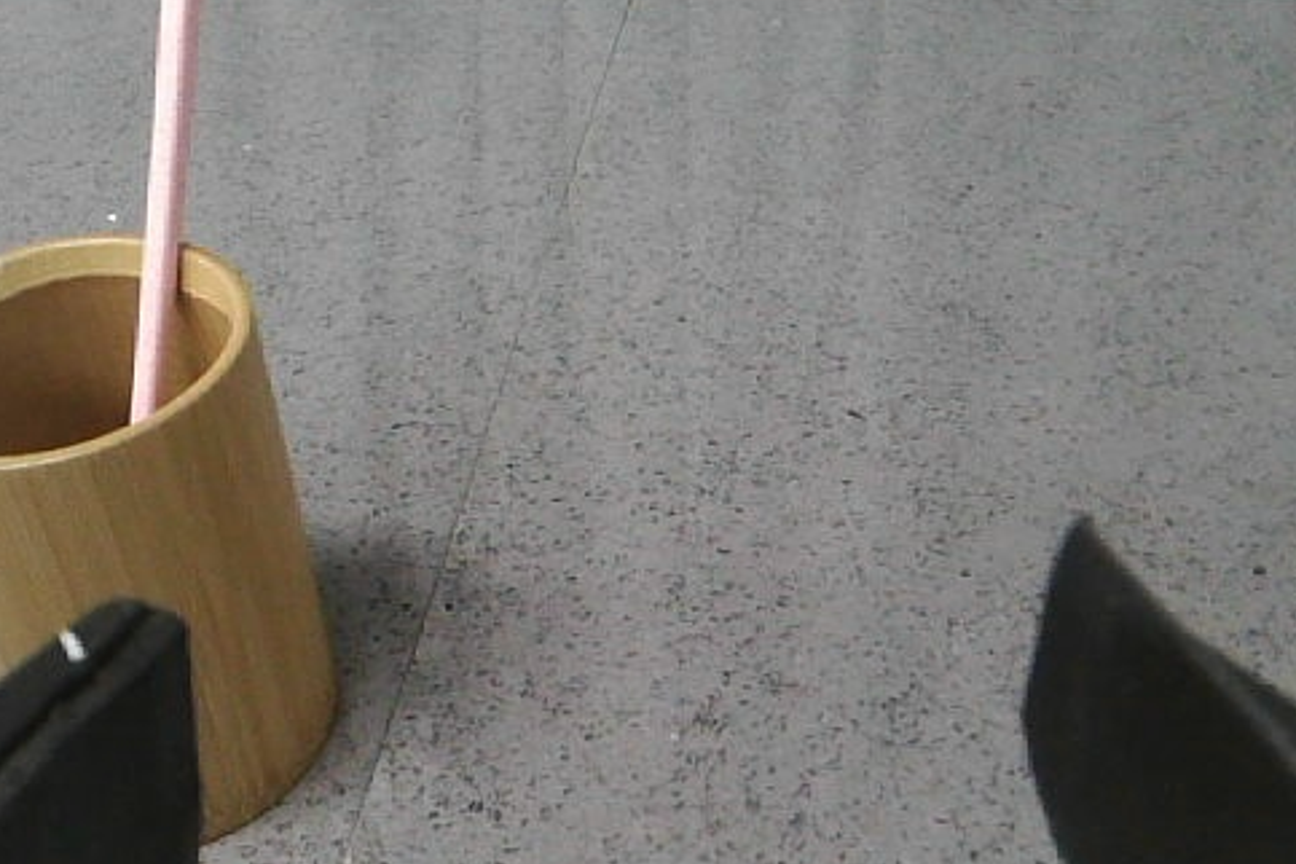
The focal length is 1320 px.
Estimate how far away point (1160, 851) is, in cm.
9.2
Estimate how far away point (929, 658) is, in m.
0.364
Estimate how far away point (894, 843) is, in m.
0.321
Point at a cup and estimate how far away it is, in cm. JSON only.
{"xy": [52, 508], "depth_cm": 25.8}
